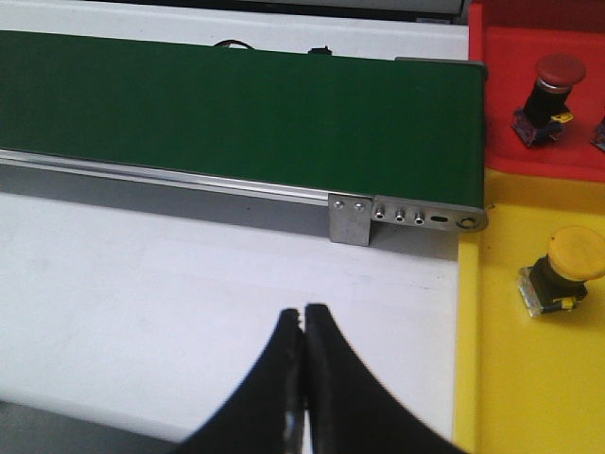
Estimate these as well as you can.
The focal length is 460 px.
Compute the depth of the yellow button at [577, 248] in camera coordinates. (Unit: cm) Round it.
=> ~30 centimetres
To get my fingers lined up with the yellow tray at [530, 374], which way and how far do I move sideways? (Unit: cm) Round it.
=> right by 16 centimetres
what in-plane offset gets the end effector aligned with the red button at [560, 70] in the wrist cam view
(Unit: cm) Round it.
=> right by 21 centimetres, then up by 5 centimetres
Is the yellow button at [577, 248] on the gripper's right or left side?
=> right
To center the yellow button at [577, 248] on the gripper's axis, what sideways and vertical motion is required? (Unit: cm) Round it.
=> right by 17 centimetres, then down by 5 centimetres
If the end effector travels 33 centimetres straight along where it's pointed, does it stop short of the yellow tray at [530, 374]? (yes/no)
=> no
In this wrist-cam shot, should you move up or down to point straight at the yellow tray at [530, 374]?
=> down
